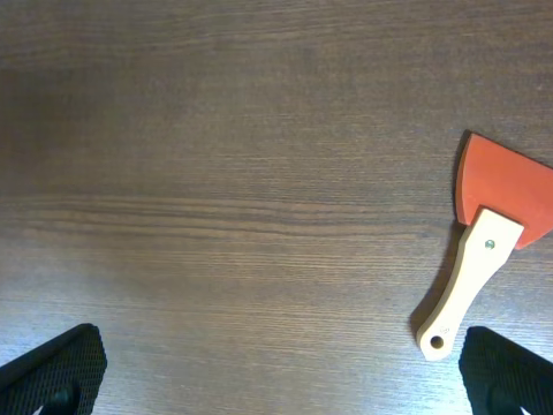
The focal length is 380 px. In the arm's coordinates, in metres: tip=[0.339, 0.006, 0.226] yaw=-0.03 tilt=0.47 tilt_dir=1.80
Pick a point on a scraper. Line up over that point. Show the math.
Scraper: at (516, 196)
Where the gripper would land: (315, 253)
Offset right in the image ~ 0.162 m
Offset up in the image ~ 0.049 m
Image right, in the arm's axes = (cos(yaw), sin(yaw)) = (cos(-0.03), sin(-0.03)) = (1.000, -0.030)
Image up, in the arm's axes = (-sin(yaw), cos(yaw)) = (0.030, 1.000)
Move = offset right * image right + offset up * image up = 0.162 * (1.000, -0.030) + 0.049 * (0.030, 1.000) = (0.163, 0.044) m
Goal = tip + move = (0.339, 0.006) + (0.163, 0.044) = (0.502, 0.050) m
Distance to move = sqrt(0.163**2 + 0.044**2) = 0.169 m
Lined up already (within 0.02 m)? 0.169 >= 0.02, so no
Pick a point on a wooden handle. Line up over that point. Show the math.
Wooden handle: at (491, 236)
Where the gripper would land: (315, 253)
Offset right in the image ~ 0.140 m
Offset up in the image ~ 0.016 m
Image right, in the arm's axes = (cos(yaw), sin(yaw)) = (cos(-0.03), sin(-0.03)) = (1.000, -0.030)
Image up, in the arm's axes = (-sin(yaw), cos(yaw)) = (0.030, 1.000)
Move = offset right * image right + offset up * image up = 0.140 * (1.000, -0.030) + 0.016 * (0.030, 1.000) = (0.140, 0.012) m
Goal = tip + move = (0.339, 0.006) + (0.140, 0.012) = (0.479, 0.018) m
Distance to move = sqrt(0.140**2 + 0.012**2) = 0.141 m
Lined up already (within 0.02 m)? 0.141 >= 0.02, so no
